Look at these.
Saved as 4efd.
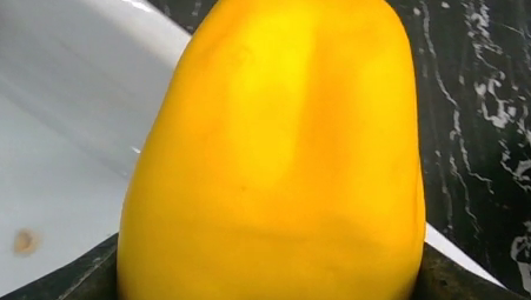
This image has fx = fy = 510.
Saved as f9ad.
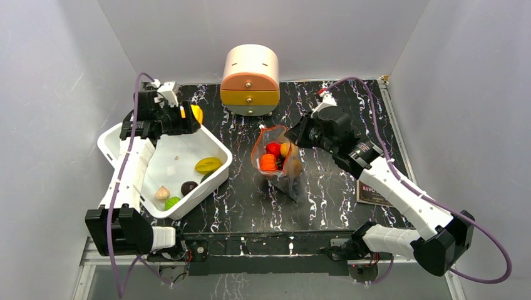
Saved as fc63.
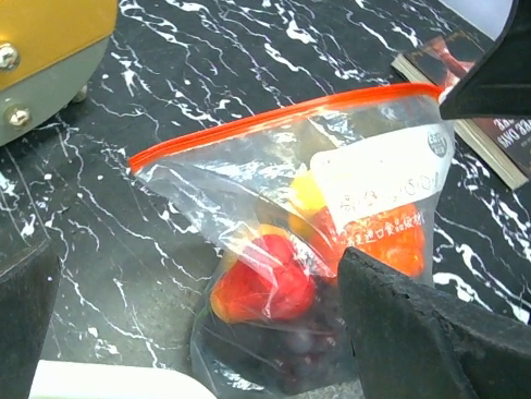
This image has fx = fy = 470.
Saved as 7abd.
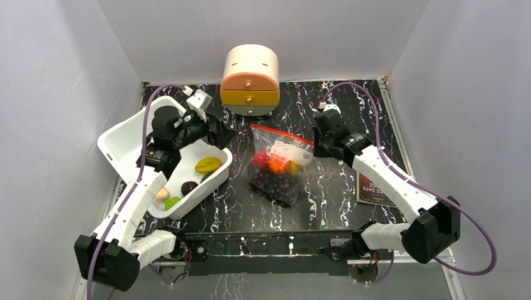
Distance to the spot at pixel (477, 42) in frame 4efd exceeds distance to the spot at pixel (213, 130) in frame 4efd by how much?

The spot at pixel (477, 42) in frame 4efd is more remote from the camera than the spot at pixel (213, 130) in frame 4efd by 310 millimeters.

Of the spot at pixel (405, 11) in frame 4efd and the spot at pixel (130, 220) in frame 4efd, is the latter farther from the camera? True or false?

False

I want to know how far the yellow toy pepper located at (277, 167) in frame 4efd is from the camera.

The yellow toy pepper located at (277, 167) in frame 4efd lies at roughly 99 millimeters from the camera.

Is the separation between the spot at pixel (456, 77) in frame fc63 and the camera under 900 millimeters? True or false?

True

